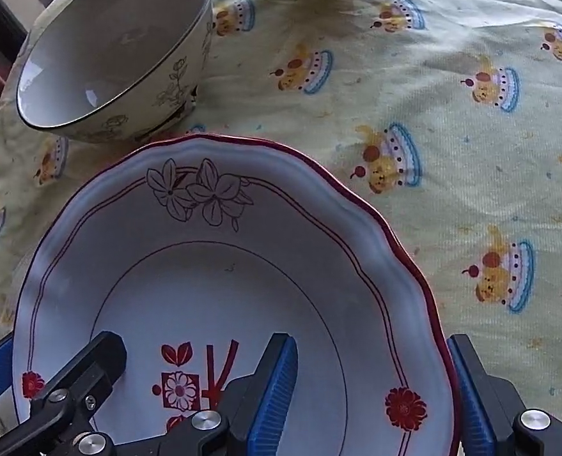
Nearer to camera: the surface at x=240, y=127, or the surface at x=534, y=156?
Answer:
The surface at x=534, y=156.
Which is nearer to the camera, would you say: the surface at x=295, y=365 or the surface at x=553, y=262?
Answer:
The surface at x=295, y=365.
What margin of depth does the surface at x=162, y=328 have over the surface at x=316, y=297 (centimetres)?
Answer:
~2.1cm.
